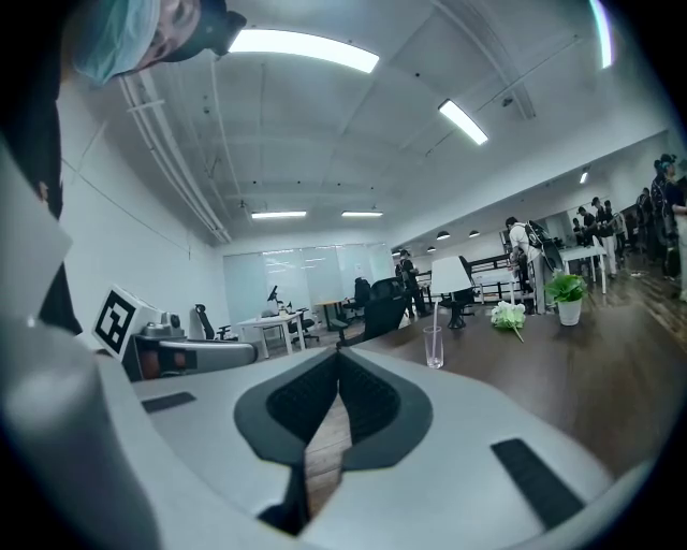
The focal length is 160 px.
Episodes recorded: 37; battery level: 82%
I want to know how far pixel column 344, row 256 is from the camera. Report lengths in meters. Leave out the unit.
5.13
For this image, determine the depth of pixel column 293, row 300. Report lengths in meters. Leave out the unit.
4.34
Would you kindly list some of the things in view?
Clear cup, potted plant, white flower, table, chairs, lamp, people
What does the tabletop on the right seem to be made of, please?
Wood or a wood-look material
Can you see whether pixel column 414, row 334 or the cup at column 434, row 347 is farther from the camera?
pixel column 414, row 334
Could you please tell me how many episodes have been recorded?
37 episodes
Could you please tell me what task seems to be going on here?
Tabletop handling with a gripper
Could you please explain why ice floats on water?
Ice floats because it is less dense than liquid water.
